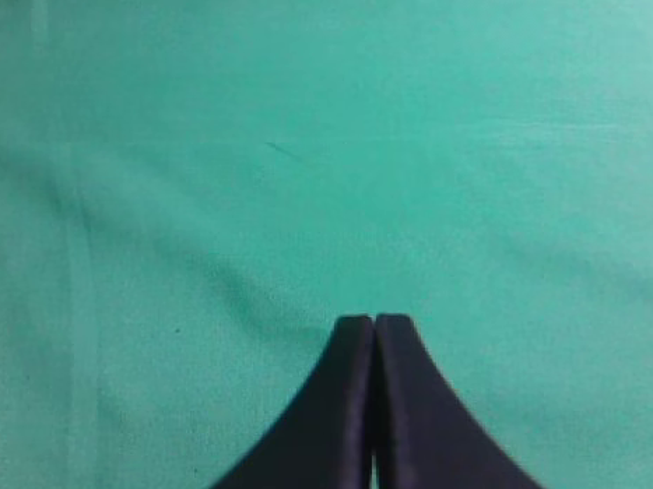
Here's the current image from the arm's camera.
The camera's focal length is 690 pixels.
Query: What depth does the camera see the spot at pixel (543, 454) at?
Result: 0.245 m.
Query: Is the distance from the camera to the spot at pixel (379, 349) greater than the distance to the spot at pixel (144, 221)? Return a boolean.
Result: False
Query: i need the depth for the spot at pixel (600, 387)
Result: 0.260 m.
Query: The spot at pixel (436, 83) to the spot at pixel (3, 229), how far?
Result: 0.251 m.
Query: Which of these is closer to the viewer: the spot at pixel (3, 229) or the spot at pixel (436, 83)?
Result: The spot at pixel (3, 229).
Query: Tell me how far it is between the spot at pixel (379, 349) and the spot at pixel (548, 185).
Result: 0.264 m.
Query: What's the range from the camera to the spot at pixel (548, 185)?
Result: 0.341 m.
